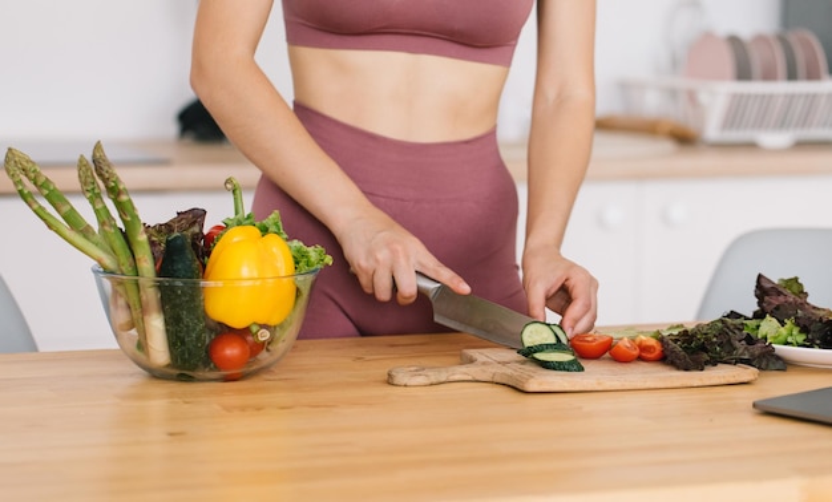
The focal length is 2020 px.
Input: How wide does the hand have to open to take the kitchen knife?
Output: 0.04 m.
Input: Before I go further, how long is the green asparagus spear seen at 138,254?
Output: 0.25 m.
